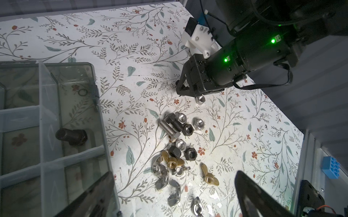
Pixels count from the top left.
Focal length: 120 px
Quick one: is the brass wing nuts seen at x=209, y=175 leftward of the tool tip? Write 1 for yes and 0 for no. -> 0
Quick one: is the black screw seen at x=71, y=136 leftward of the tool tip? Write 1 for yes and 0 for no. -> 1
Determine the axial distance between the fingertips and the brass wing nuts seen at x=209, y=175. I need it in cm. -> 10.3
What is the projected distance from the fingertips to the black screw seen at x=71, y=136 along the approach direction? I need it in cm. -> 8.4
